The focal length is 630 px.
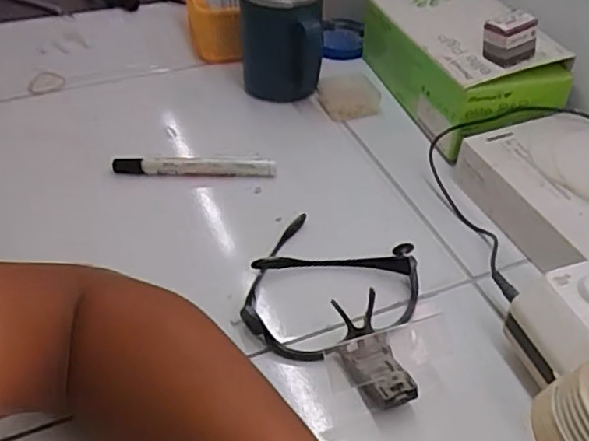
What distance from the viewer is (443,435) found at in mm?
389

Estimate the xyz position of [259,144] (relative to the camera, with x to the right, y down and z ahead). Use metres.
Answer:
(-0.037, -0.083, 0.689)

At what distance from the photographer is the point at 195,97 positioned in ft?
2.366

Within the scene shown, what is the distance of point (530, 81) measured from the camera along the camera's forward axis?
555mm

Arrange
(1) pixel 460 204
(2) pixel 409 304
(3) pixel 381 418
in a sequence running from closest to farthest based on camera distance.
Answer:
1. (3) pixel 381 418
2. (2) pixel 409 304
3. (1) pixel 460 204

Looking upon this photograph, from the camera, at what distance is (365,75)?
0.674 meters

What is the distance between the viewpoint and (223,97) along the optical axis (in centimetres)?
71.3

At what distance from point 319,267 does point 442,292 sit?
0.318ft

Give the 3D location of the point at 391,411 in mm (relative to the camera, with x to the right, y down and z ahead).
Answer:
(63, 124, 397)

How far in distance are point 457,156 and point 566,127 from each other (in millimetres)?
98

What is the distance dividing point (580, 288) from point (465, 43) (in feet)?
0.917

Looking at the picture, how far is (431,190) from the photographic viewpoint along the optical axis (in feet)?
1.825

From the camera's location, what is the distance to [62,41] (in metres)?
0.761

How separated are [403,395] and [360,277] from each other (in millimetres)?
119

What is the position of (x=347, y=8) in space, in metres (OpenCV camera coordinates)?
(0.066, -0.262, 0.778)

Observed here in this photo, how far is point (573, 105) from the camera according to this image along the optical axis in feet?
1.902

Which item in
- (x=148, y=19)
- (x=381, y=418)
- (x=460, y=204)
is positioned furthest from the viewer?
(x=148, y=19)

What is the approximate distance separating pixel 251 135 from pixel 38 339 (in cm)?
39.1

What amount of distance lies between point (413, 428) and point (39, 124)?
0.502 meters

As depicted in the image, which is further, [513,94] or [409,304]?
[513,94]

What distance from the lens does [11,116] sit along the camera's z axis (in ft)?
2.207

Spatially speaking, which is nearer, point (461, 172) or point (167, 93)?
point (461, 172)

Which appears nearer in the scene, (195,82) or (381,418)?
(381,418)
